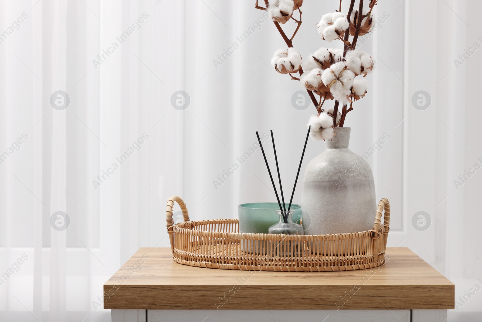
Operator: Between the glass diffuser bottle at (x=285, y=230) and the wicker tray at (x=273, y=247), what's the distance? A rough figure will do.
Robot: ~0.04 m
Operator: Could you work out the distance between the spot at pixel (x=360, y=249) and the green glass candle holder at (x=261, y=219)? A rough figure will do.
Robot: ~0.18 m
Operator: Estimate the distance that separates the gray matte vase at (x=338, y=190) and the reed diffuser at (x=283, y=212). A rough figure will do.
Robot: ~0.10 m
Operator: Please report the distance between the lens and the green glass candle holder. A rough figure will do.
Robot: ~1.14 m
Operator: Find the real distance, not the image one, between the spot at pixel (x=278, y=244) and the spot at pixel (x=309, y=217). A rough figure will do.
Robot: ~0.10 m
